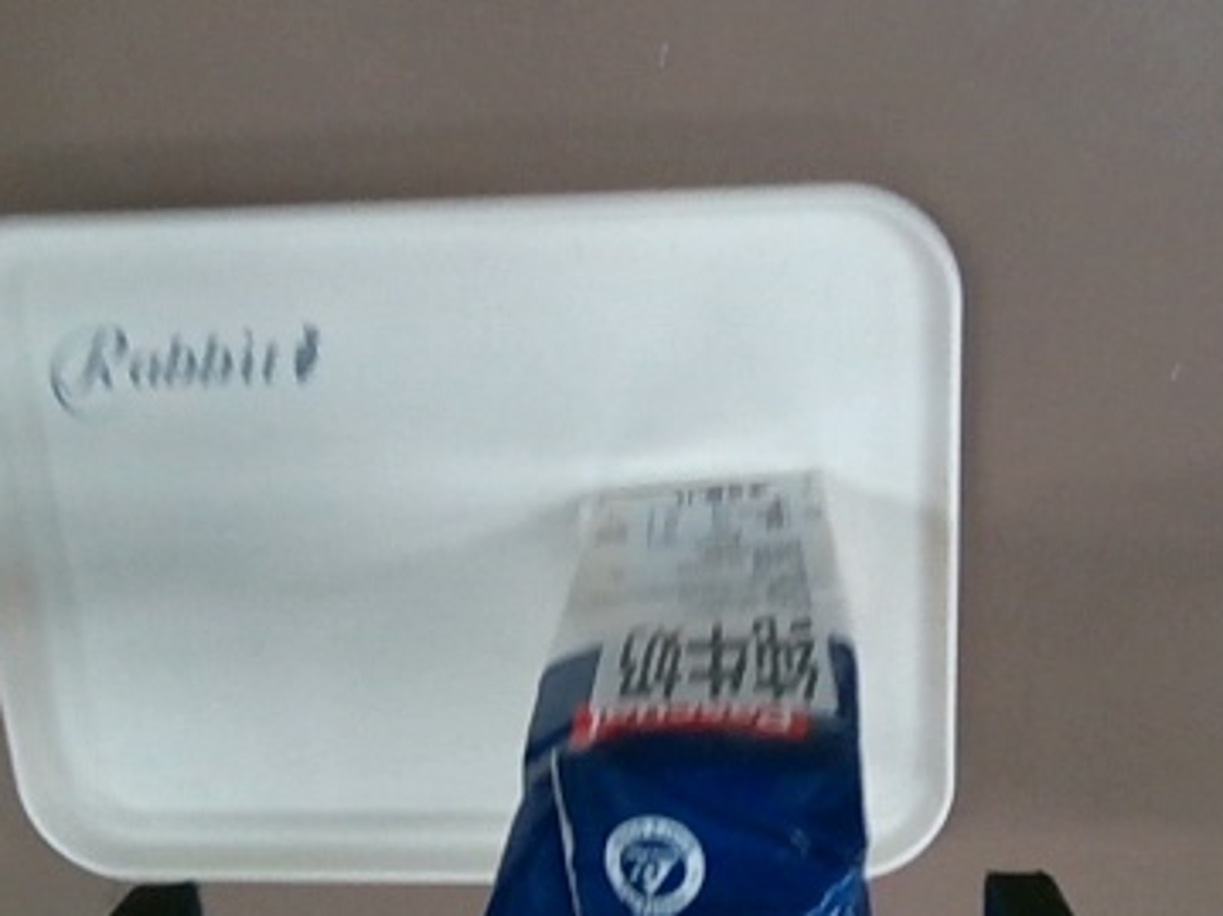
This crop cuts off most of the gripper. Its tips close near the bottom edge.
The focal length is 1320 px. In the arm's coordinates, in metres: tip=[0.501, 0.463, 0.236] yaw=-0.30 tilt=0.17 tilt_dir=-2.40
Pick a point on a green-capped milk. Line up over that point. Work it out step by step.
Green-capped milk: at (696, 859)
Spot straight below the gripper: (707, 407)
Error right in the picture ≈ 0.009 m
Error up in the picture ≈ -0.029 m
Picture right, in the arm's axes = (cos(yaw), sin(yaw)) = (cos(-0.30), sin(-0.30)) = (0.955, -0.296)
Picture up, in the arm's axes = (-sin(yaw), cos(yaw)) = (0.296, 0.955)
Move = error right × picture right + error up × picture up = 0.009 × (0.955, -0.296) + (-0.029) × (0.296, 0.955) = (0.000, -0.030) m
Target = tip + move = (0.501, 0.463) + (0.000, -0.030) = (0.501, 0.433) m
Distance to move = √(0.000² + (-0.030)²) = 0.030 m
Lined up before moving (within 0.02 m)? 0.030 ≥ 0.02, so no
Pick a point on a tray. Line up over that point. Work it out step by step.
Tray: at (335, 621)
Spot straight below the gripper: (707, 407)
Error right in the picture ≈ -0.119 m
Error up in the picture ≈ -0.071 m
Picture right, in the arm's axes = (cos(yaw), sin(yaw)) = (cos(-0.30), sin(-0.30)) = (0.955, -0.296)
Picture up, in the arm's axes = (-sin(yaw), cos(yaw)) = (0.296, 0.955)
Move = error right × picture right + error up × picture up = -0.119 × (0.955, -0.296) + (-0.071) × (0.296, 0.955) = (-0.135, -0.033) m
Target = tip + move = (0.501, 0.463) + (-0.135, -0.033) = (0.366, 0.430) m
Distance to move = √((-0.135)² + (-0.033)²) = 0.139 m
Lined up before moving (within 0.02 m)? 0.139 ≥ 0.02, so no
